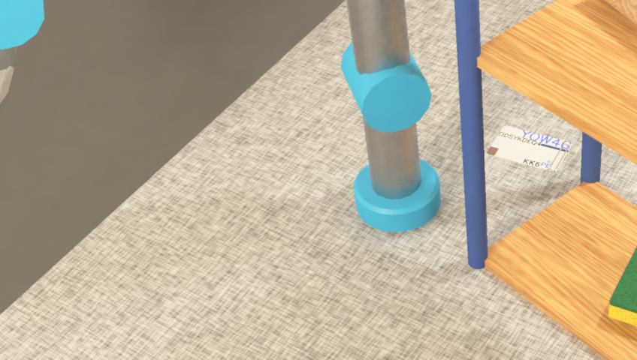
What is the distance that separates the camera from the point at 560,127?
1362mm

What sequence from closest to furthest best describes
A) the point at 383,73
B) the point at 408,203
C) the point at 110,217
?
1. the point at 383,73
2. the point at 408,203
3. the point at 110,217

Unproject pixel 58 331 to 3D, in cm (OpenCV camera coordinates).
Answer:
(-27.7, 16.1, 122.7)

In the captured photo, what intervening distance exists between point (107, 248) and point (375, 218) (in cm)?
30.8

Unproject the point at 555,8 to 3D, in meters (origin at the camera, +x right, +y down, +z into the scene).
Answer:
(0.220, -0.159, 1.068)

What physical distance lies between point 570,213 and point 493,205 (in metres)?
0.09

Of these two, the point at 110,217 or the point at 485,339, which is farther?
the point at 110,217

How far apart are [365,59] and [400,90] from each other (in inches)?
1.85

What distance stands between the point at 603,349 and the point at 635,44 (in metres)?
0.30

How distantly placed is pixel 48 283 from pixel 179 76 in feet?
4.44

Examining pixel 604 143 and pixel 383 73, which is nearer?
pixel 604 143

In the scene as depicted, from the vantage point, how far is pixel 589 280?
1173 mm

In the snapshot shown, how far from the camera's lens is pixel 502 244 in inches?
48.23

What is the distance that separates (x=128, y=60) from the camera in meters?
2.66

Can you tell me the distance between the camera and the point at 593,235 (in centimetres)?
121.8

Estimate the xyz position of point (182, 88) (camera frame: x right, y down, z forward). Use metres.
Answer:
(-0.301, -0.202, 2.553)

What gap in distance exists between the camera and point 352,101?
1446 millimetres

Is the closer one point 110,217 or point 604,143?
point 604,143

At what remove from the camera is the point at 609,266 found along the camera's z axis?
1184mm

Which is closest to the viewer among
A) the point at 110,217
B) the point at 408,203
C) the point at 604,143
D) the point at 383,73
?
the point at 604,143

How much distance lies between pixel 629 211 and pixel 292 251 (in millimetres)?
367

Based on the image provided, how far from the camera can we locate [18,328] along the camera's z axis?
4.057 ft

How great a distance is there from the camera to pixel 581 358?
111.8 cm
